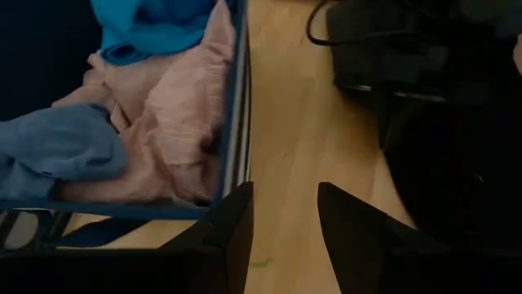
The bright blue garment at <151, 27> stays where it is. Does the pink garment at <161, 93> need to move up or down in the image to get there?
up
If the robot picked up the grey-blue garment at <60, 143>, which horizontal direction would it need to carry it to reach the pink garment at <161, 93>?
right
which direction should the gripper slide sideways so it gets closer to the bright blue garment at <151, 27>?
left
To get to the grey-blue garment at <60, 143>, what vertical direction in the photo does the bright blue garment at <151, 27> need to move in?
down
